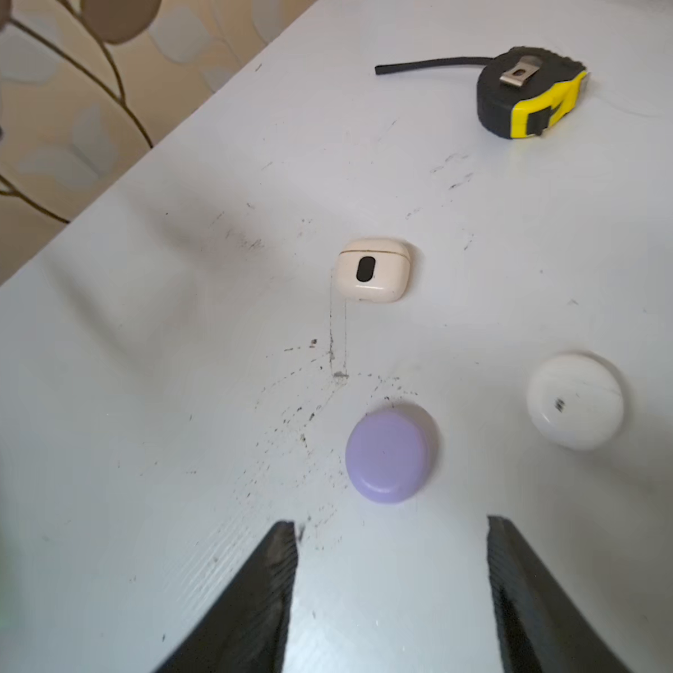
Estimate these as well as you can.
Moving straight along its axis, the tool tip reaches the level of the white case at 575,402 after 11.0 centimetres.
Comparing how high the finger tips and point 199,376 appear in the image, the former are lower.
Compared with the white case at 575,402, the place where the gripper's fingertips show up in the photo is lower.
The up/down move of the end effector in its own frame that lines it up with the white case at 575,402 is 4.0 centimetres down.
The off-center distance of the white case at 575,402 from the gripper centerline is 10.4 centimetres to the right.
